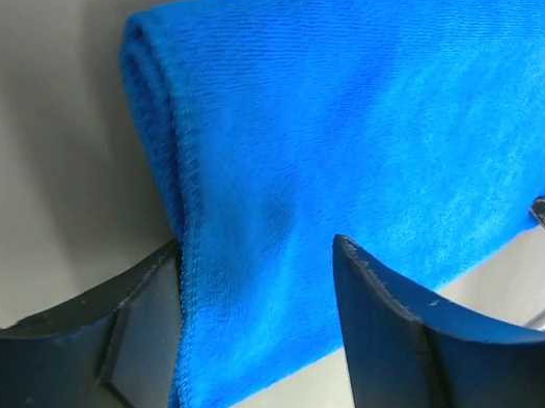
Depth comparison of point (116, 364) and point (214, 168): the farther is point (214, 168).
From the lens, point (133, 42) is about 101 mm away.
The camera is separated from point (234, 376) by 160 mm.
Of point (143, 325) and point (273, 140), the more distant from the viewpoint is point (273, 140).
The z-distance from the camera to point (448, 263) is 256 mm.
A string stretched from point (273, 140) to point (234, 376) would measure 94 mm.
